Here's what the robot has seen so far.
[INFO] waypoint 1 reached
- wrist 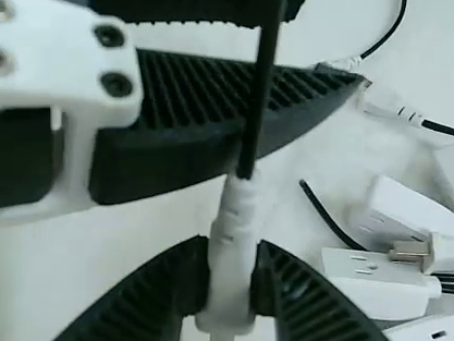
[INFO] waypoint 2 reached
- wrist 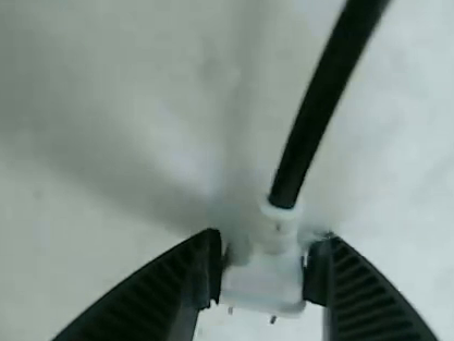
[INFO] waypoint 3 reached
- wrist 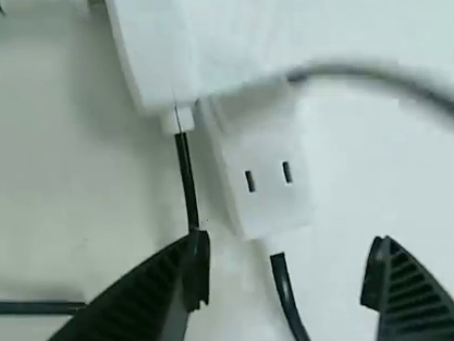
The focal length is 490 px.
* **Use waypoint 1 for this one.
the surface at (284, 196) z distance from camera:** 26.9 cm.
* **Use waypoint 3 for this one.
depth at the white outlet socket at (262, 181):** 17.0 cm.
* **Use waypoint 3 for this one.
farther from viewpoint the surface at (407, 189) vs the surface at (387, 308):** The surface at (407, 189).
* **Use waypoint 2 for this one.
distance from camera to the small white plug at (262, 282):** 12.0 cm.
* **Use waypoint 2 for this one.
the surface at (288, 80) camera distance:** 9.4 cm.
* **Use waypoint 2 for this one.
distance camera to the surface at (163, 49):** 9.3 cm.
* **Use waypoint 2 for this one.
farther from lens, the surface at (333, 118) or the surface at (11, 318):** The surface at (11, 318).
